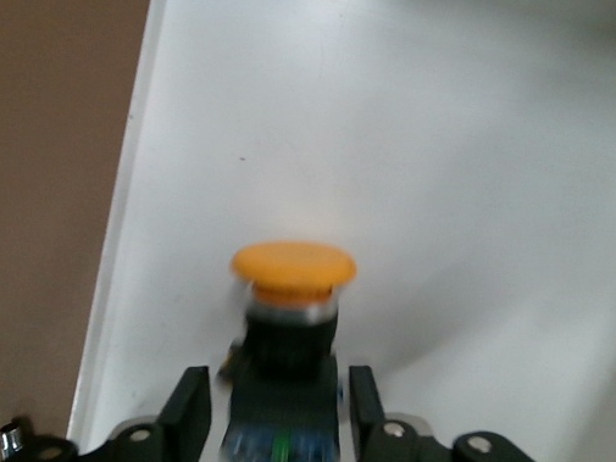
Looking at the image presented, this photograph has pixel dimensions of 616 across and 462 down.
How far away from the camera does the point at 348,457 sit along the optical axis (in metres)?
0.179

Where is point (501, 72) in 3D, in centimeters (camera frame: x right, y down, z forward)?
(6.8, -5.5, 16.2)

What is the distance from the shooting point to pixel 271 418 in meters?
0.147

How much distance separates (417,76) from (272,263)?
83 mm

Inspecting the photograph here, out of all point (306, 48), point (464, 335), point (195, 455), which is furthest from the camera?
point (464, 335)

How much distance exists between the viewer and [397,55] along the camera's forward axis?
6.43 inches

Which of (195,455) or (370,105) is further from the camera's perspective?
(370,105)

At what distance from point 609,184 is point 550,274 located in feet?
0.126

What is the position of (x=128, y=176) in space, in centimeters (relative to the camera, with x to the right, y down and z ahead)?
(-6.8, -2.1, 17.8)

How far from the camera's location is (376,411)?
5.12 inches

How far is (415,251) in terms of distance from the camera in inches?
7.04

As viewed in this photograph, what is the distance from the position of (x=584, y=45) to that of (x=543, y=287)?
0.087 meters

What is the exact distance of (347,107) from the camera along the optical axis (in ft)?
0.552

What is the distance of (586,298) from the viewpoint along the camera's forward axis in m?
0.179

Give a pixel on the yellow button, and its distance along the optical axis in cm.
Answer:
[292, 289], 15.6 cm

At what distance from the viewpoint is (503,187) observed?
0.171 meters

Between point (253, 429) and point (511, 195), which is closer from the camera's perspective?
point (253, 429)
